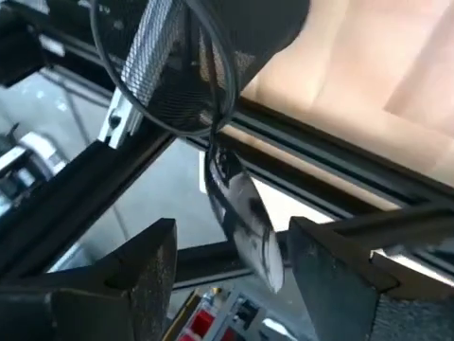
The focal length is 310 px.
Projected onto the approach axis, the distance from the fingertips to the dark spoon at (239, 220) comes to 1.4 cm.
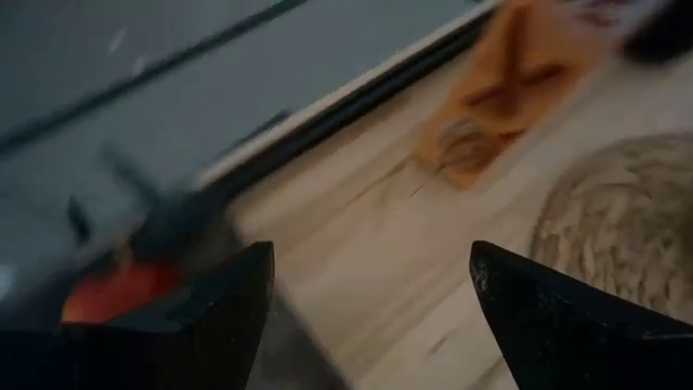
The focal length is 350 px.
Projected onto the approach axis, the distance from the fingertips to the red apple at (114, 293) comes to 8.6 cm.
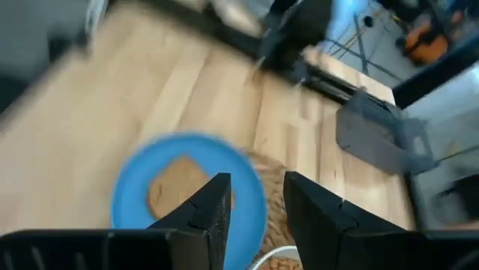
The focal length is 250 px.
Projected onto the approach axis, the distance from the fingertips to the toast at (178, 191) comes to 16.7 cm.
